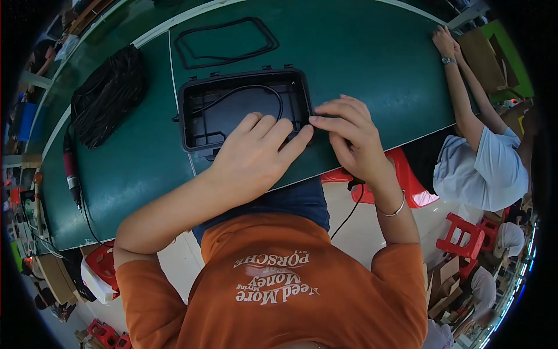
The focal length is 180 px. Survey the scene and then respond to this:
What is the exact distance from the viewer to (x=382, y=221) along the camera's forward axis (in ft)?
0.94

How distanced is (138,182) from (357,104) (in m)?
0.40

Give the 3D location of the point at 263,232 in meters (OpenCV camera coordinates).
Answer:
(-0.017, 0.111, 0.334)

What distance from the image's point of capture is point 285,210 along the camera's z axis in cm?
46.1

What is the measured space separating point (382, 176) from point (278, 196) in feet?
0.92

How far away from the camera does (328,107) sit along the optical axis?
0.21m

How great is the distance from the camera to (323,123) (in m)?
0.21

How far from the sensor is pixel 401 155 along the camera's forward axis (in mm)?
589

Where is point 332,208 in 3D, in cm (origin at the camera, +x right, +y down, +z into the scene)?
(37.1, 20.7, 105.0)

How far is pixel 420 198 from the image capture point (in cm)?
58.1

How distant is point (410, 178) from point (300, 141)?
0.63 metres

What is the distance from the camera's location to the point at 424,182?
1.634 ft

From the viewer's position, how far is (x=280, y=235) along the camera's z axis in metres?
0.32

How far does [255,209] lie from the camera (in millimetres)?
437

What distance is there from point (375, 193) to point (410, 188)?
51.1 cm

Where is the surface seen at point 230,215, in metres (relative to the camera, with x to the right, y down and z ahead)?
(-0.107, 0.102, 0.438)
